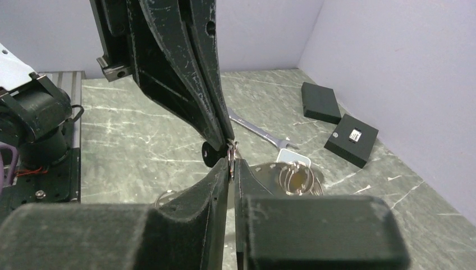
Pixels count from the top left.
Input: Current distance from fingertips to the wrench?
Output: 43.5 cm
